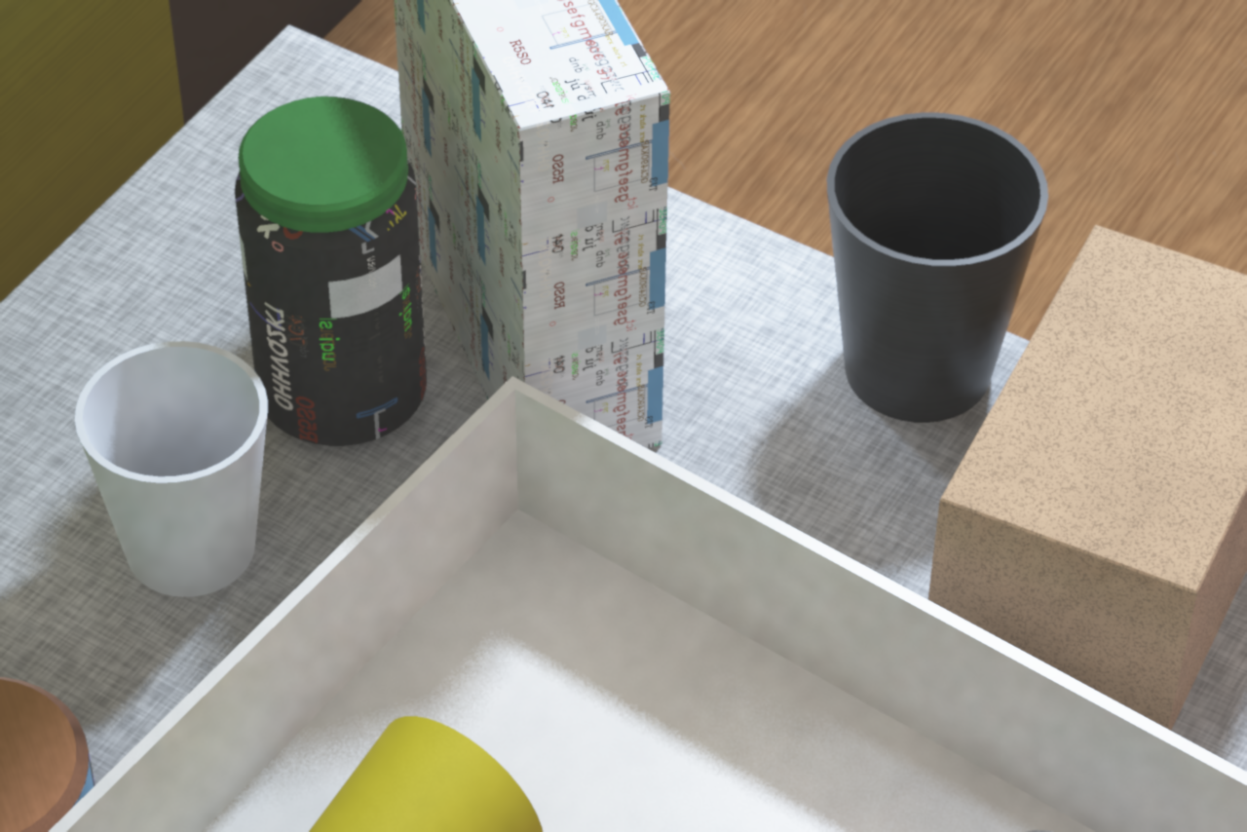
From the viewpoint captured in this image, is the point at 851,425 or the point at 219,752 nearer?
the point at 219,752

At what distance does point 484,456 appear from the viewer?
1.29 metres

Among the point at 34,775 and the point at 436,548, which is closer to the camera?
the point at 34,775

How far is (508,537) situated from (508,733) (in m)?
0.10

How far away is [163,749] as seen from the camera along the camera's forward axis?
1176 millimetres

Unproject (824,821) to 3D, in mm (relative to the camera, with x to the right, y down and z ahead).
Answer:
(76, 153, 1235)

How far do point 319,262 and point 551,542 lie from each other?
0.494 feet

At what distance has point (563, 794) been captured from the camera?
4.078 ft

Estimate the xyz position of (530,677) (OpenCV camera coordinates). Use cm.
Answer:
(-3.6, 10.2, 128.0)

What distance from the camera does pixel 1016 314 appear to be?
2.70 meters

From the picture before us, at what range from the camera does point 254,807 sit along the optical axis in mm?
1238

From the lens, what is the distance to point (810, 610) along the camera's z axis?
125.7 centimetres

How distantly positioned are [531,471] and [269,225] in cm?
14.4

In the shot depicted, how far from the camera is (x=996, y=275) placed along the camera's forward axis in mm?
1303

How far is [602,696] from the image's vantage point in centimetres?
127.5

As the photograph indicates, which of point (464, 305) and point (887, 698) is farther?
point (464, 305)

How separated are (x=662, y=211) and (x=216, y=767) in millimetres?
271
